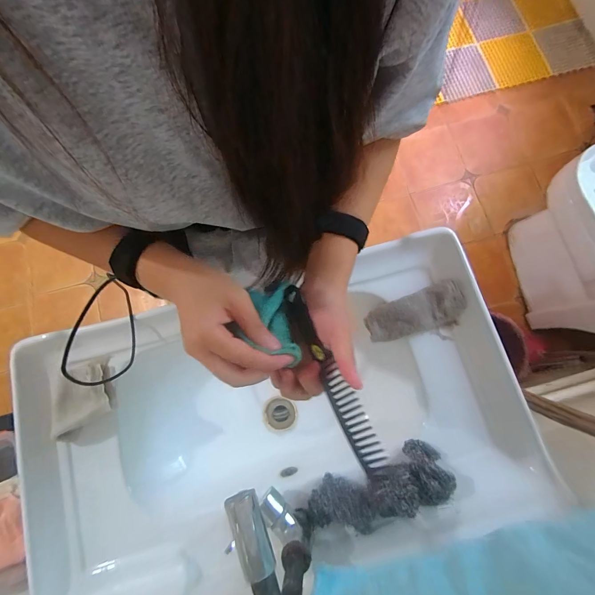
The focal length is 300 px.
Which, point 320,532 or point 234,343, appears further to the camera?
point 320,532

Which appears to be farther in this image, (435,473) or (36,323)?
(36,323)

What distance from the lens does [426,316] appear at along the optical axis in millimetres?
518

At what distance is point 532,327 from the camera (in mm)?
1278

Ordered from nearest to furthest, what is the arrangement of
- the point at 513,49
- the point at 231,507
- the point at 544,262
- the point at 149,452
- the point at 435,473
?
the point at 231,507 → the point at 435,473 → the point at 149,452 → the point at 544,262 → the point at 513,49

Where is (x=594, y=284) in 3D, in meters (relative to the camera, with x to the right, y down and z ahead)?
(0.957, -0.041, 0.963)

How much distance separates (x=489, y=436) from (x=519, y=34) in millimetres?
1751

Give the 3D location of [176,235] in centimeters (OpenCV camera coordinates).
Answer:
(-14.3, -7.3, 35.3)

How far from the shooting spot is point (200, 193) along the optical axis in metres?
0.258

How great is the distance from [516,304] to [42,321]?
198.8 cm

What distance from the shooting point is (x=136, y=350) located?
0.509m

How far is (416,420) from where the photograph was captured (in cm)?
50.8

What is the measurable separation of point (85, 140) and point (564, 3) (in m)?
2.171

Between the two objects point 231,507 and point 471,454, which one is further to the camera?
point 471,454

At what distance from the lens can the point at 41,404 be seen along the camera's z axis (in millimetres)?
503

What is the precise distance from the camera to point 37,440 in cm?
48.2

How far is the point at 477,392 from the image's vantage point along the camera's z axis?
0.505m

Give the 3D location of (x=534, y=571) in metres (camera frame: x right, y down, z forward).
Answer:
(0.197, 0.227, 0.249)

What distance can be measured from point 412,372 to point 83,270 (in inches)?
53.51

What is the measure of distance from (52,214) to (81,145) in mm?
86

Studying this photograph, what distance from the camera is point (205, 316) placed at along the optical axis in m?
0.242

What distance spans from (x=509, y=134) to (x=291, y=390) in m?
1.629

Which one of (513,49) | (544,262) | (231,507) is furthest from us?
(513,49)
